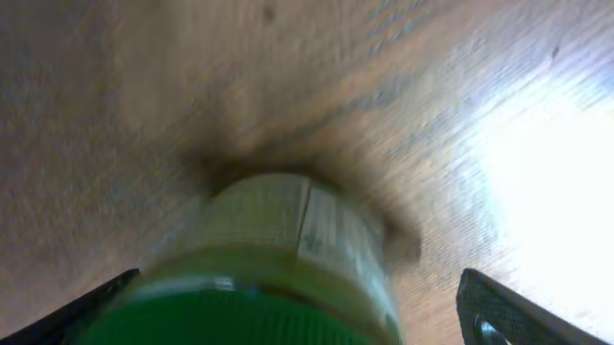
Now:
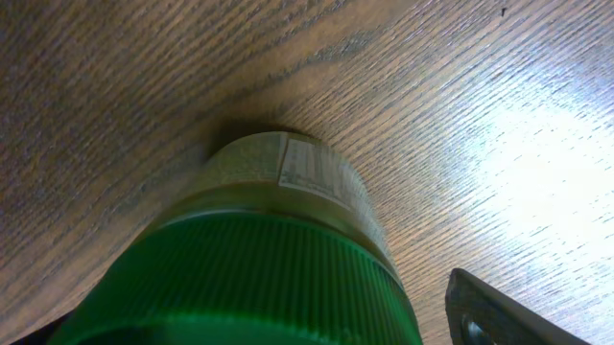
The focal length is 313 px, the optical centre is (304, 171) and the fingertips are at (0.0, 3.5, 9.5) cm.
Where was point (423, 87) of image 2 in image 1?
[466, 133]
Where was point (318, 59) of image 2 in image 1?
[351, 109]
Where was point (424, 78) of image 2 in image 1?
[467, 124]
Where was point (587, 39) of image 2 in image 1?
out of view
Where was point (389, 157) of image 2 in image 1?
[428, 207]
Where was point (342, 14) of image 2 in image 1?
[377, 63]
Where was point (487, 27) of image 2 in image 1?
[537, 69]
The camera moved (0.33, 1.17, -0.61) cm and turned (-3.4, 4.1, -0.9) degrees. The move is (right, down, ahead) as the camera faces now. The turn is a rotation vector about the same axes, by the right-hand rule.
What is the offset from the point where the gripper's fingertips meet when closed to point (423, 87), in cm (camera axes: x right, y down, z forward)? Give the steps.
Match in image 1: (466, 133)
Lens distortion: small
With the camera's turn undone = (466, 133) rotated by (3.4, -4.1, 0.9) degrees = (441, 118)
Shift in y = 118 − 87 = 31 px
Pixels from centre = 118 − 171 = -53 px
Depth = (focal length × move down − pixels from centre × move ahead) / shift = (313 × 1.17 − (-53) × (-0.61)) / 31 = (366.21 − 32.33) / 31 = 333.88 / 31 = 10.8 cm
Right of the camera = (x − centre x) × depth / focal length = (423 − 304) × 10.8 / 313 = 4.1 cm
Down from the camera = (y − centre y) × depth / focal length = (87 − 171) × 10.8 / 313 = -2.9 cm
From the fingertips = (right, down, depth) − fingertips = (4.1, -2.9, 10.8) − (0.0, 3.5, 9.5) = (4.1, -6.4, 1.3) cm
If I closed now, would that point be between the fingertips? no
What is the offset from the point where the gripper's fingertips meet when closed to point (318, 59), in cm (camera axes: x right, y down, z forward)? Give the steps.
Match in image 1: (351, 109)
Lens distortion: small
With the camera's turn undone = (351, 109) rotated by (3.4, -4.1, 0.9) degrees = (330, 91)
Shift in y = 91 − 59 = 32 px
Pixels from centre = 91 − 171 = -80 px
Depth = (focal length × move down − pixels from centre × move ahead) / shift = (313 × 1.17 − (-80) × (-0.61)) / 32 = (366.21 − 48.8) / 32 = 317.41 / 32 = 9.9 cm
Right of the camera = (x − centre x) × depth / focal length = (318 − 304) × 9.9 / 313 = 0.4 cm
Down from the camera = (y − centre y) × depth / focal length = (59 − 171) × 9.9 / 313 = -3.5 cm
From the fingertips = (right, down, depth) − fingertips = (0.4, -3.5, 9.9) − (0.0, 3.5, 9.5) = (0.4, -7.0, 0.4) cm
If I closed now, would that point be between the fingertips? no
